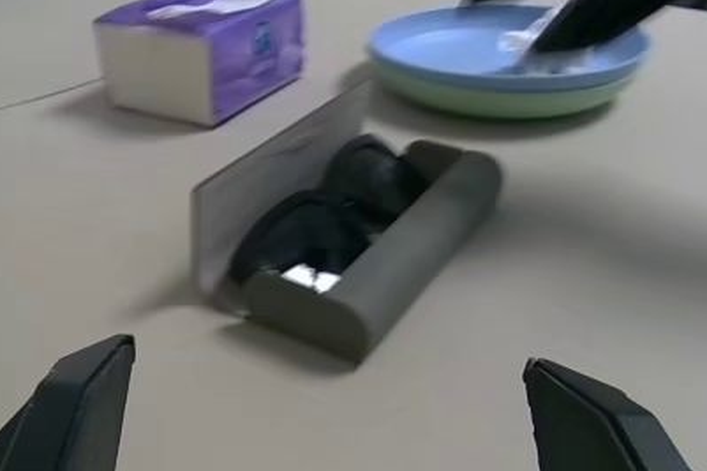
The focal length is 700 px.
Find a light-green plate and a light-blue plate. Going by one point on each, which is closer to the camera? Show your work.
Light-green plate: pixel (455, 99), depth ≈ 43.3 cm
Light-blue plate: pixel (448, 46), depth ≈ 51.1 cm
Comparison: 43.3 < 51.1
Closer: light-green plate
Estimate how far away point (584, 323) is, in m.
0.281
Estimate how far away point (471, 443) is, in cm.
23.5
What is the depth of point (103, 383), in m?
0.104
